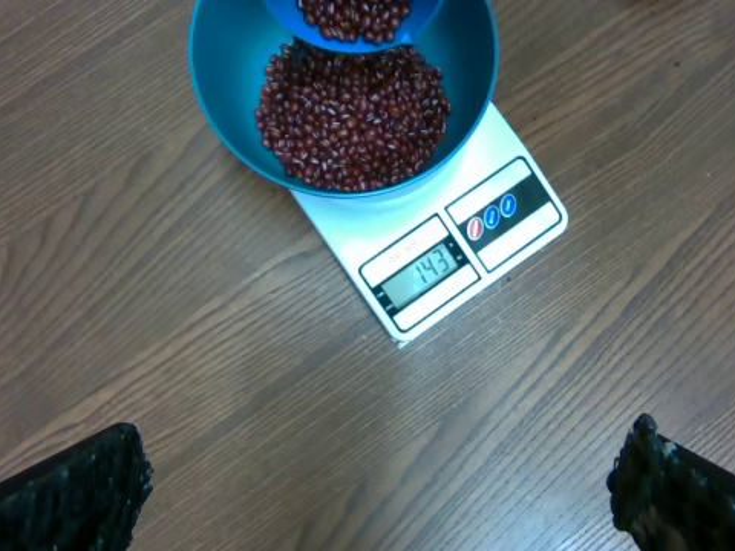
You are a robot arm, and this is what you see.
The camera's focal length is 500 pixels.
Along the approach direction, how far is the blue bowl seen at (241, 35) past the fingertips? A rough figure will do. ~11 inches
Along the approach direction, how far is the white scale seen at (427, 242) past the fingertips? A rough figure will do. ~10 inches
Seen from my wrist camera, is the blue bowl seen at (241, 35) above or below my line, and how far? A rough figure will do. 3 inches up
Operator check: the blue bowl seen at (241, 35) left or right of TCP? left
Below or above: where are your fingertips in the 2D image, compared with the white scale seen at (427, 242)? below
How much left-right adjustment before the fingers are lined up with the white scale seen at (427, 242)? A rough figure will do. 1 inch to the right
